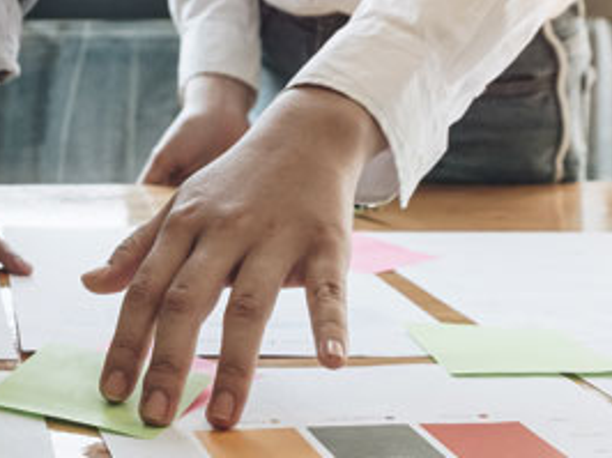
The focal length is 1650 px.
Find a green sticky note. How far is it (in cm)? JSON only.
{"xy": [77, 392], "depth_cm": 79.9}
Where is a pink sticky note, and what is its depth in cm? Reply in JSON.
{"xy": [380, 256], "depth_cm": 110.9}
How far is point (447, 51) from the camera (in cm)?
96.1
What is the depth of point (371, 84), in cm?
89.4
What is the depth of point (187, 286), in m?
0.793
